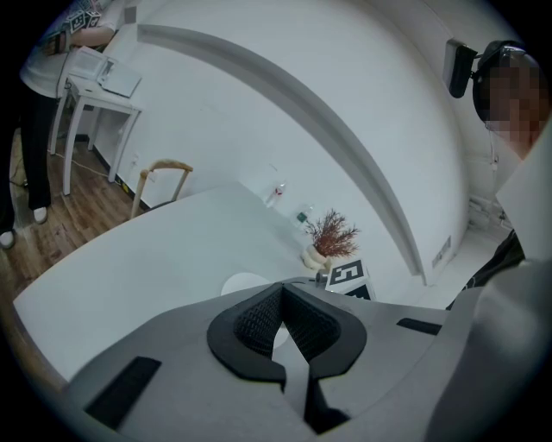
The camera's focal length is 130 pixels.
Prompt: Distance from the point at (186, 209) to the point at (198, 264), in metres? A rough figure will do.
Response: The point at (198, 264) and the point at (186, 209) are 0.17 metres apart.

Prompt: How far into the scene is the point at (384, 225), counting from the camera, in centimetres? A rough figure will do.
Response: From the viewpoint of this photo, the point at (384, 225) is 105 centimetres away.

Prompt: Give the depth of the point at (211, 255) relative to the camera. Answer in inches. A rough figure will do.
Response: The point at (211, 255) appears at a camera distance of 10 inches.

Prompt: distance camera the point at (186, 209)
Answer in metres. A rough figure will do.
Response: The camera sees the point at (186, 209) at a depth of 0.29 metres.

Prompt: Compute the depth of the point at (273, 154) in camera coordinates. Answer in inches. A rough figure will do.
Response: Along the camera's viewing axis, the point at (273, 154) is 32 inches out.

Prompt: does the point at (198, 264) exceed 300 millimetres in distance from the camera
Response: no

